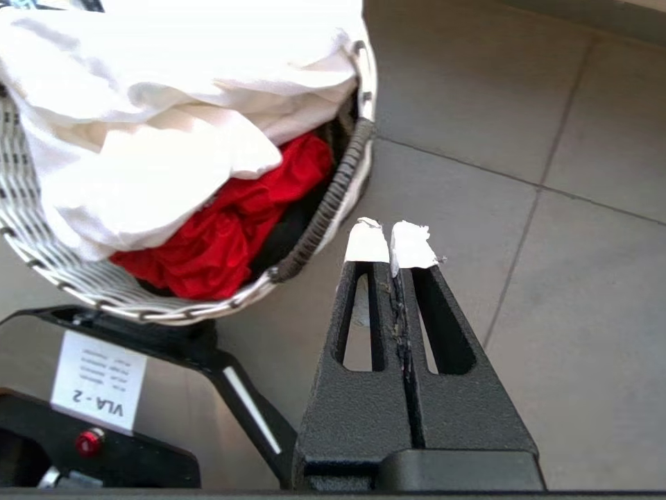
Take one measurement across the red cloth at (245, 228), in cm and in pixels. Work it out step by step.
Actual size ≈ 17.8 cm
Edge pixels: (155, 286), (323, 178)
Size in the image = √((323 - 155)² + (286 - 178)²) = 200 px
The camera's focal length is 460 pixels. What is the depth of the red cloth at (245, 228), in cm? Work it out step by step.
Depth = focal length × actual size / size in the image = 460 × 17.8 / 200 = 40.9 cm
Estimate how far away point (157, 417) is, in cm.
50.7
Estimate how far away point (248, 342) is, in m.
0.766
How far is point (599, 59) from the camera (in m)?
0.654
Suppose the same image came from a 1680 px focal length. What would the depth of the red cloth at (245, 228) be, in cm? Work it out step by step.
Depth = focal length × actual size / size in the image = 1680 × 17.8 / 200 = 149.5 cm
